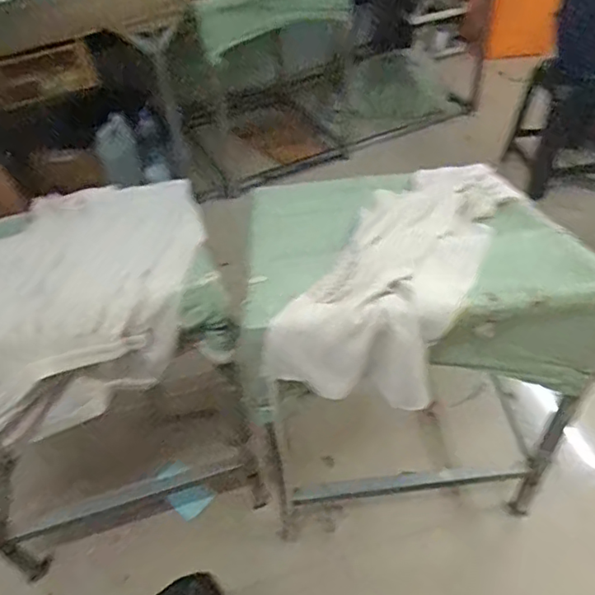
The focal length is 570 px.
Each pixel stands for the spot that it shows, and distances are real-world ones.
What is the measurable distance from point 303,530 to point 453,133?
1.779 m

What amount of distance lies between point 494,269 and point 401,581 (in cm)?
75.1

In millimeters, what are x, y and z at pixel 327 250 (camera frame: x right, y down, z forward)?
(56, -87, 1065)

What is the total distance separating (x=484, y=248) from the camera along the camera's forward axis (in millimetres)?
1058

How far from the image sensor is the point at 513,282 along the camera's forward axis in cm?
96.4

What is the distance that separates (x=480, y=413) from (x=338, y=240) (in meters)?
0.783

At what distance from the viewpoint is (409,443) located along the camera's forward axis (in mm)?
1611

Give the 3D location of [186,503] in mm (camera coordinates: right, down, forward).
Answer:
(-279, 518, 1437)

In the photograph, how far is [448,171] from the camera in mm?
1400

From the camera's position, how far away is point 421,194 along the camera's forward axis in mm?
1259

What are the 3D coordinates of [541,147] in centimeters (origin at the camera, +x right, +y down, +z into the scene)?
(93.9, -57.8, 219.0)

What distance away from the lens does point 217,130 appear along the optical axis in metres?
2.265

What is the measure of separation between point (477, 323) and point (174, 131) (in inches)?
65.33

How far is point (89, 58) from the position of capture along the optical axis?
1.803 metres

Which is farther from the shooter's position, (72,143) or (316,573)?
(72,143)

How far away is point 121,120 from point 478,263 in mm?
1529

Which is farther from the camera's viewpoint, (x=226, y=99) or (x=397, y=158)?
(x=397, y=158)

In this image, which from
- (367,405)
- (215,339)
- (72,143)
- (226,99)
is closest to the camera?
(215,339)

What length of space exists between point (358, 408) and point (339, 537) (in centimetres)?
35.5

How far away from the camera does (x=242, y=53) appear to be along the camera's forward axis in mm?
2123

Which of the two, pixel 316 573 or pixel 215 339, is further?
pixel 316 573

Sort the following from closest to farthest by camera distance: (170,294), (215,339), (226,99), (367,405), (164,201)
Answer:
(170,294), (215,339), (164,201), (367,405), (226,99)

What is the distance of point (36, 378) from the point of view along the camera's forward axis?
2.670 feet
